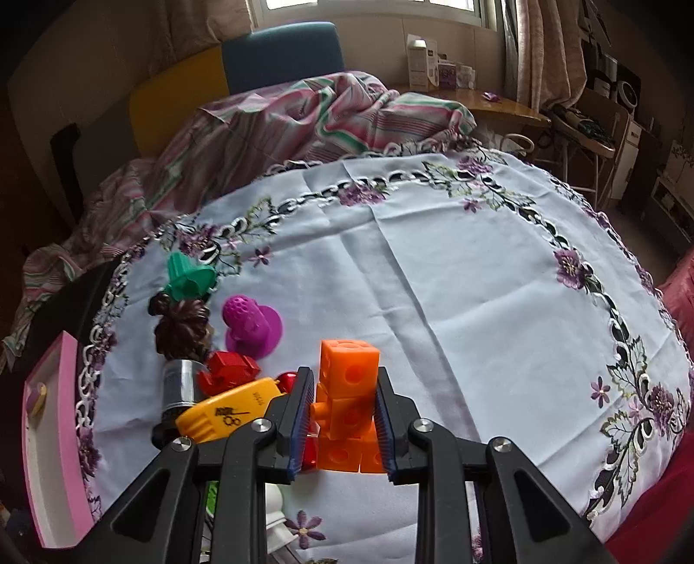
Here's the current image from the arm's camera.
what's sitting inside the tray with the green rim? the tray's rim is actually pink, and there's a small yellowish thing in it.
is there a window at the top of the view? yes, part of one
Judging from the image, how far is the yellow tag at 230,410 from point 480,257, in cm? 26 cm
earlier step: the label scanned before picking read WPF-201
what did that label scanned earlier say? WPF-201
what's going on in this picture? a black two-fingered gripper is holding some orange blocks over a white flowery tablecloth, with a bunch of small colourful objects on the left and a room with a window behind.
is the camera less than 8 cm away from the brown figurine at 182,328 Nope
